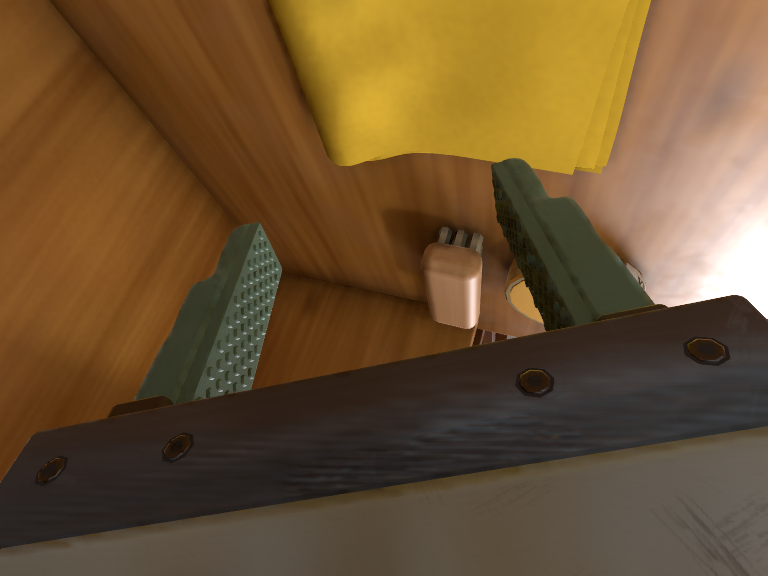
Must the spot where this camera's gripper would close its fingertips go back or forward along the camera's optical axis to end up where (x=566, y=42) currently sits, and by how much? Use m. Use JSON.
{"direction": "forward", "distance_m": 0.021}

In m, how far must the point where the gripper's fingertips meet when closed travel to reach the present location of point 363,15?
0.095

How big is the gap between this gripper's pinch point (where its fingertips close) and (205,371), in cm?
7.5

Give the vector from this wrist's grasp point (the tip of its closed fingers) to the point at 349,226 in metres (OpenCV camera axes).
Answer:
(-0.026, -0.027, 0.216)

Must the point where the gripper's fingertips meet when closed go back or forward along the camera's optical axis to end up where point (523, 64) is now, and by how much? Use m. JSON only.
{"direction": "forward", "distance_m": 0.035}

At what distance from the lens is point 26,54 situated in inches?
9.61

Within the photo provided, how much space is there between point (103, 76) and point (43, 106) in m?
0.045

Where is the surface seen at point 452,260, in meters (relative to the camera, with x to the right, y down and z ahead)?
(0.044, -0.018, 0.298)

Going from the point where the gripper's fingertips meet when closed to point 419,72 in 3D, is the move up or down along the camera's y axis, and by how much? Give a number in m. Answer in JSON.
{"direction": "up", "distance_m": 0.074}

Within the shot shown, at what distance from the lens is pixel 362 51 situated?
0.651ft

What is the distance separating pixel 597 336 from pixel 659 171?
19.9cm

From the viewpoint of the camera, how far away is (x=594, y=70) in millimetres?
178

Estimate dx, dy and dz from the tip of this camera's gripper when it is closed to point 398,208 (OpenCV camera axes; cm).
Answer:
(1.2, -3.3, 17.0)

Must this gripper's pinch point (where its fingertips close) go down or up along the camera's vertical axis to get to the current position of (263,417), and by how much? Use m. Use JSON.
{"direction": "down", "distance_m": 0.041}

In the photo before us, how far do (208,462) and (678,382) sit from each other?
0.198ft

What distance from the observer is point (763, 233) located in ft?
0.768

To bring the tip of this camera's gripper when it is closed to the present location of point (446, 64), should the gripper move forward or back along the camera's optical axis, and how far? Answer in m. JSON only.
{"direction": "forward", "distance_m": 0.049}

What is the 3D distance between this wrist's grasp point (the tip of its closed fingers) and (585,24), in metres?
0.103

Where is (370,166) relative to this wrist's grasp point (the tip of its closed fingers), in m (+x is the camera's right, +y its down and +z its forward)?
(-0.007, -0.054, 0.138)

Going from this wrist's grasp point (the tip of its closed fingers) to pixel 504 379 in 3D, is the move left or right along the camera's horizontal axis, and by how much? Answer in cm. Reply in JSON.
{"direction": "right", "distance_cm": 1.7}
